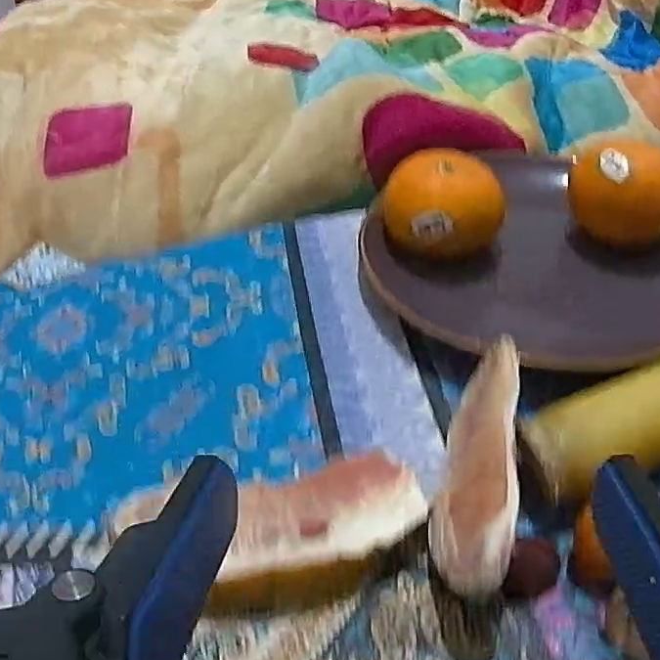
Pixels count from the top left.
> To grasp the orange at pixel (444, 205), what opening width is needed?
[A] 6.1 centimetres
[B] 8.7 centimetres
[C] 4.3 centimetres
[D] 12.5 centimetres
A
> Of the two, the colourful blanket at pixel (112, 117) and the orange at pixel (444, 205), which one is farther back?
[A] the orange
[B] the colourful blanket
B
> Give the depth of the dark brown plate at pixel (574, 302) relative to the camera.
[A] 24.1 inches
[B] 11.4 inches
B
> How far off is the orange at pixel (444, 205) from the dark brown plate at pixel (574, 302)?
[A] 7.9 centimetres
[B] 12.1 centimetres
A
